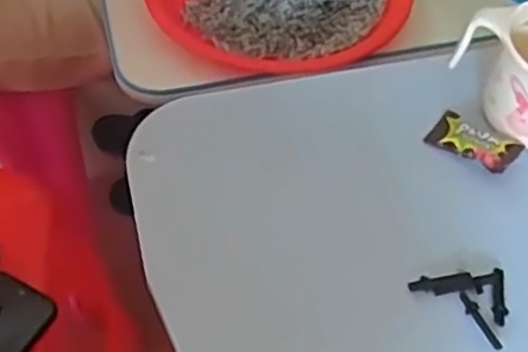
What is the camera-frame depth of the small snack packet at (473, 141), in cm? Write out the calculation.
Edge pixels: (434, 124), (513, 162)
Real span across the line of sight ≈ 5.4 cm
Apparent span = √((513 - 434)² + (162 - 124)²) = 88 px
Focal length ≈ 750 px
Distance = focal length · real span / apparent span = 750 · 5.4 / 88 = 46.0 cm
